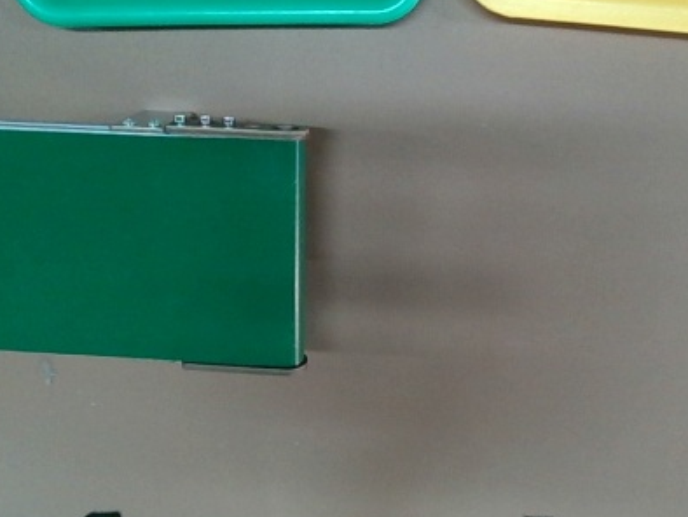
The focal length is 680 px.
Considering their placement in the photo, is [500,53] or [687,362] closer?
[500,53]

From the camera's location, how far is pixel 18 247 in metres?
0.431

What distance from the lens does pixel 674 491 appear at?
534 mm

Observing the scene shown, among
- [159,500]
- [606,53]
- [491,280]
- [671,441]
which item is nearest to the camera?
[606,53]

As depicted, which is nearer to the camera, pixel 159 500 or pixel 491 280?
pixel 491 280

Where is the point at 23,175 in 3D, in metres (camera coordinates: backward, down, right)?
(-0.414, -0.049, -0.192)

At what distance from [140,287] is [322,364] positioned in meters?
0.155

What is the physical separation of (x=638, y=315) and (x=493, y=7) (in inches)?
9.52

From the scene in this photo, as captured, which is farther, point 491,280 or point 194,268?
point 491,280

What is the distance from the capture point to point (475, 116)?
17.52 inches

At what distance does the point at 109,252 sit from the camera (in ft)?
1.403

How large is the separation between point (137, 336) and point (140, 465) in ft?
0.590

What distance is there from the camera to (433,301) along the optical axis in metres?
0.493

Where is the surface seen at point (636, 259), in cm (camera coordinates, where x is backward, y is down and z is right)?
(-46.8, 0.1, 20.7)

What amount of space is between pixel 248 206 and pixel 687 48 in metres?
0.290

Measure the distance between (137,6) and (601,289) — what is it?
0.363 m

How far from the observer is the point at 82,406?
1.824ft

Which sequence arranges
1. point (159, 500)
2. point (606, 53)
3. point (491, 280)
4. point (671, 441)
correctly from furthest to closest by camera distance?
1. point (159, 500)
2. point (671, 441)
3. point (491, 280)
4. point (606, 53)

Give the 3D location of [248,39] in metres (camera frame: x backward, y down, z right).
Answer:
(-0.442, -0.140, -0.061)

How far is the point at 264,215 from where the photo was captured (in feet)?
1.353

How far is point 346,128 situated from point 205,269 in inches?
5.21

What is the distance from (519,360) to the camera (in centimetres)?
50.4

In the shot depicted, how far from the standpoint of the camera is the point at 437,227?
1.554 feet
